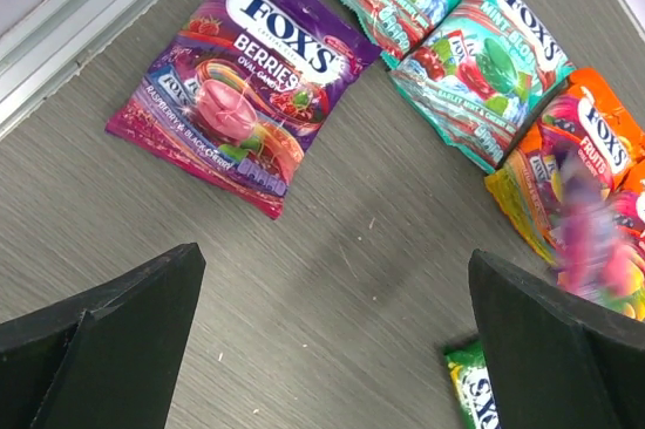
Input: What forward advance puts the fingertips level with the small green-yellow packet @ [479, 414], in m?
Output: 0.035 meters
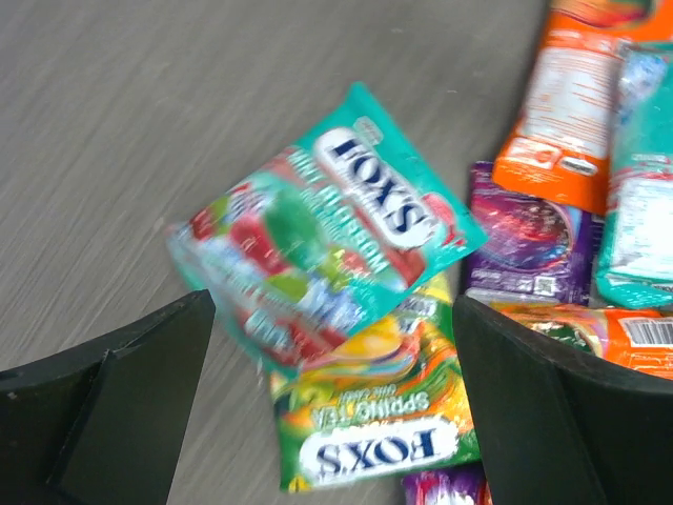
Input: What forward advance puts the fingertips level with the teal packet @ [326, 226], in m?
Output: 0.088 meters
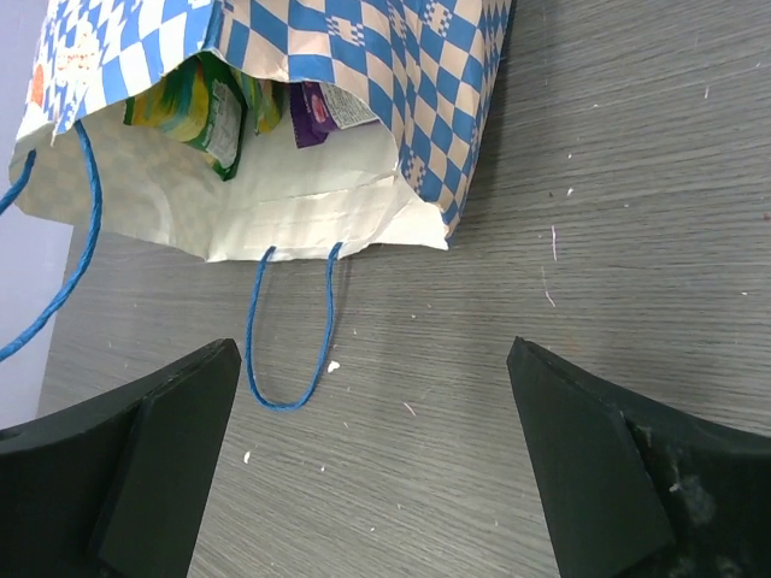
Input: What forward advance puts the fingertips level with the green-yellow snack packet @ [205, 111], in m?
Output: 0.262 meters
